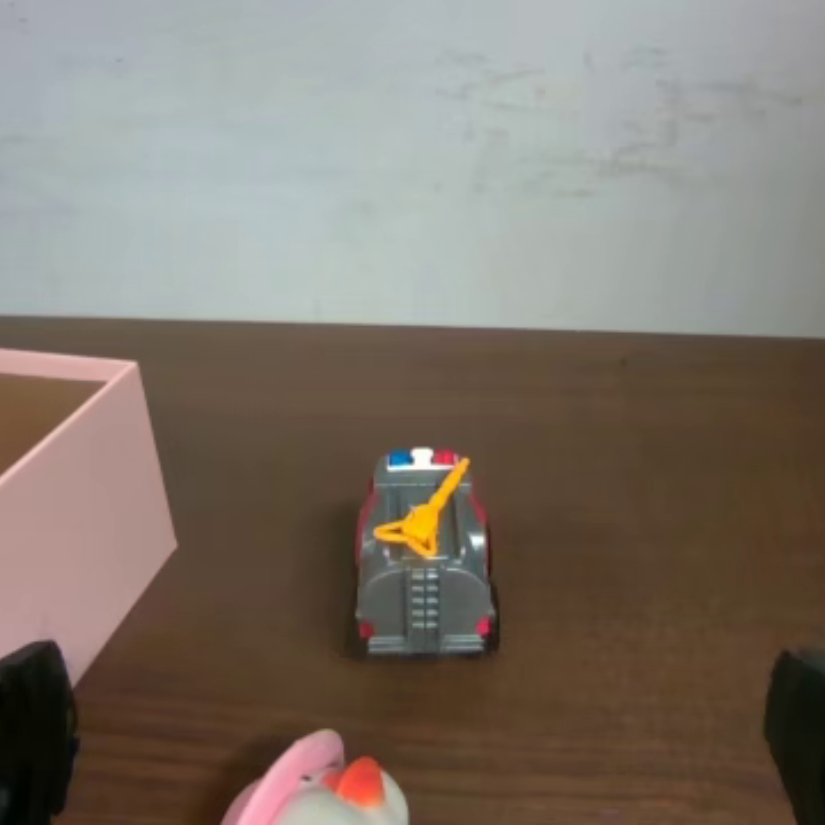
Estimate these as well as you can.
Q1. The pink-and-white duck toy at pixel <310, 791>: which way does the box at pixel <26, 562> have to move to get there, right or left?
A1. Right

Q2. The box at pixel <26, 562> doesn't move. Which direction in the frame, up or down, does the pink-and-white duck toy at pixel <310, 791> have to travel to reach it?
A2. Up

